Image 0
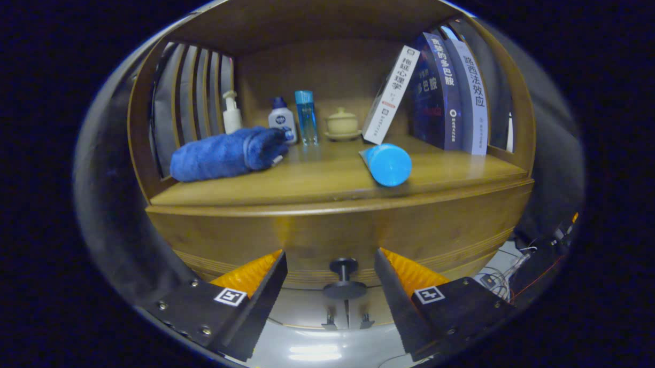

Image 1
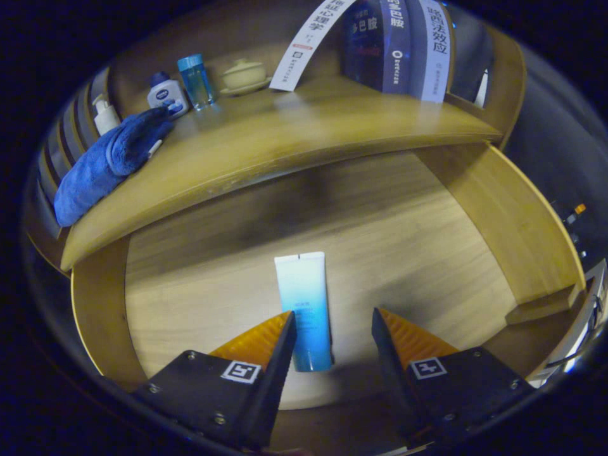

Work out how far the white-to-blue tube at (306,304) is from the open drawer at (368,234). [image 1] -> 10.5 cm
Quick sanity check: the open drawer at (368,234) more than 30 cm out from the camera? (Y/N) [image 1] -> N
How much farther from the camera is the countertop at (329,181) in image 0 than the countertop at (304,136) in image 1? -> 2.3 cm
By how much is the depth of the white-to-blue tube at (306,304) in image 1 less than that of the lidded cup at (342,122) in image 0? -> 17.1 cm
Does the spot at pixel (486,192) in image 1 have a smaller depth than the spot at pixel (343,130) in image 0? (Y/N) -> Y
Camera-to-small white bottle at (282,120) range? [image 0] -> 37.6 cm
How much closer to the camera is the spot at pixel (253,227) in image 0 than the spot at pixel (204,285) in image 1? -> 7.3 cm
